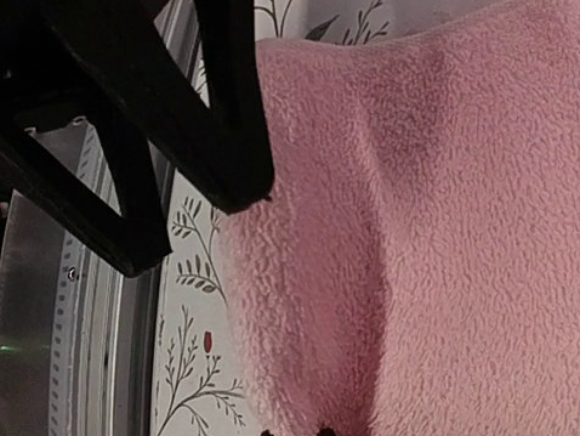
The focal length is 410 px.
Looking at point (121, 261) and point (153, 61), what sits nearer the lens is point (153, 61).
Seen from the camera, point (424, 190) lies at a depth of 9.8 cm.
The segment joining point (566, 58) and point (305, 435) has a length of 10.7 cm.
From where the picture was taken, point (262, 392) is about 8.7 cm away.
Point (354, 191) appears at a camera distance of 10.7 cm.
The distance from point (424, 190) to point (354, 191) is 1.8 cm.
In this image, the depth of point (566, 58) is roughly 8.0 cm.
